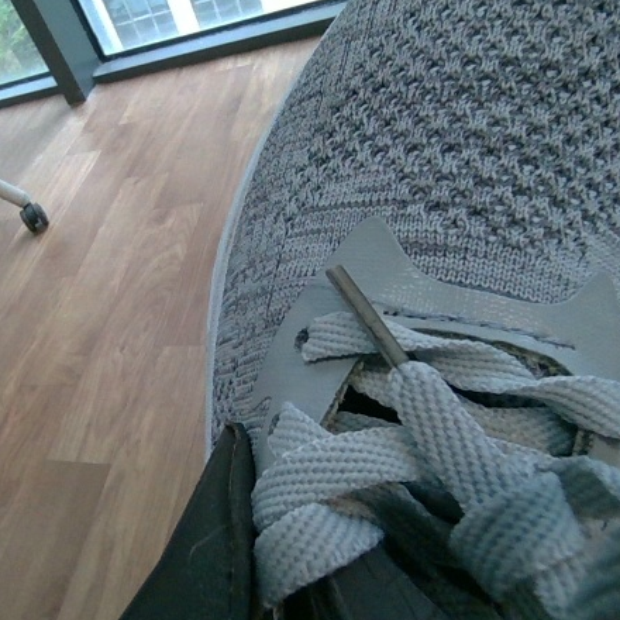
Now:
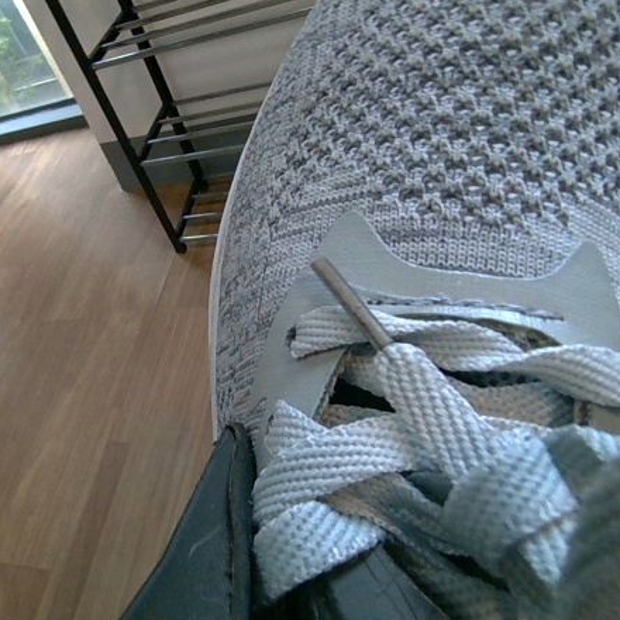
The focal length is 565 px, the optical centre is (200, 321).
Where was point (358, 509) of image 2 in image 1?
on the gripper
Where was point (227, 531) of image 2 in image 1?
on the gripper
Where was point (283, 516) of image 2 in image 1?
on the gripper
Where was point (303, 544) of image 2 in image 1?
on the gripper
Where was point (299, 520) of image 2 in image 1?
on the gripper
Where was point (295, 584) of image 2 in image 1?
on the gripper
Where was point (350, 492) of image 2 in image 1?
on the gripper
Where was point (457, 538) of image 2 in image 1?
on the gripper
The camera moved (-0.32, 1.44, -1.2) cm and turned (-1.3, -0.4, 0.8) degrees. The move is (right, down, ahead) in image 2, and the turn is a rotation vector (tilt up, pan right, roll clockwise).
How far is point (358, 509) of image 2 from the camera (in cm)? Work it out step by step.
Match in image 1: it moves with the camera, so can't triangulate
Depth: about 6.8 cm
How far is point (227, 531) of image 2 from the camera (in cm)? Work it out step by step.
Match in image 1: it moves with the camera, so can't triangulate
Depth: about 6.8 cm
